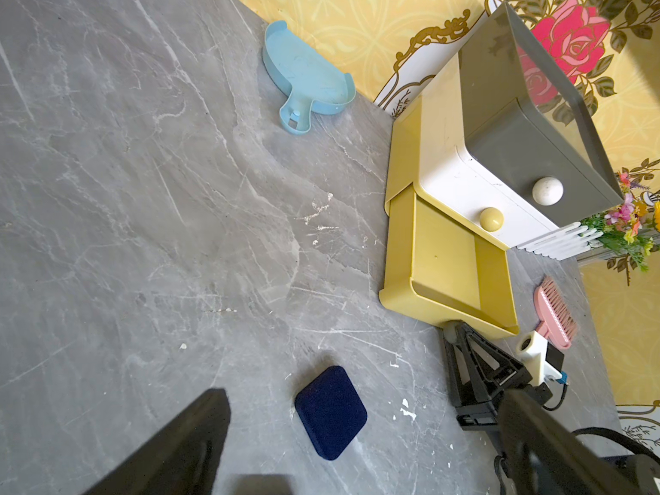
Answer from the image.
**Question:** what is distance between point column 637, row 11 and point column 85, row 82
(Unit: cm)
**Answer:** The distance separating point column 637, row 11 and point column 85, row 82 is roughly 65.5 centimetres.

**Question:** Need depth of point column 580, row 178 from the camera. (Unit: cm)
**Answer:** In this image, the depth of point column 580, row 178 is roughly 27.9 centimetres.

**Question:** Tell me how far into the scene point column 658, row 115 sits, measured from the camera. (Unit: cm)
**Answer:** The camera is separated from point column 658, row 115 by 43.4 centimetres.

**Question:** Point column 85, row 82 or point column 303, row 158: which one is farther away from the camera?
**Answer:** Of point column 85, row 82 and point column 303, row 158, the one sitting further away is point column 303, row 158.

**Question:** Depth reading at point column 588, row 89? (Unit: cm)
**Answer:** Measured from the camera, point column 588, row 89 is 42.8 centimetres away.

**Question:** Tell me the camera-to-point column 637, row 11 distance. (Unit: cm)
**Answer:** The distance from the camera to point column 637, row 11 is 34.1 centimetres.

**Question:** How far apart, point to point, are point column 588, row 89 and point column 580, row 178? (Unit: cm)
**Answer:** The distance of point column 588, row 89 from point column 580, row 178 is about 28.2 centimetres.

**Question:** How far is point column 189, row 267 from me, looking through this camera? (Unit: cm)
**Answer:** The estimated depth of point column 189, row 267 from the camera is 27.0 centimetres.

